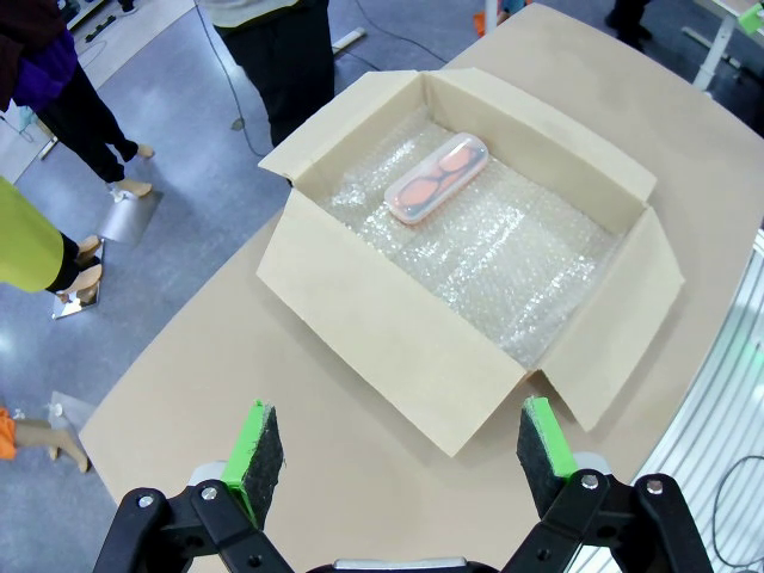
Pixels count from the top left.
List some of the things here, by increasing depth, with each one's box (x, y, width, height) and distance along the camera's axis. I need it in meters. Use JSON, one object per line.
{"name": "cardboard box", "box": [258, 69, 425, 387], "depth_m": 0.438}
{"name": "clear bubble wrap", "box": [319, 109, 301, 260], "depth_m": 0.534}

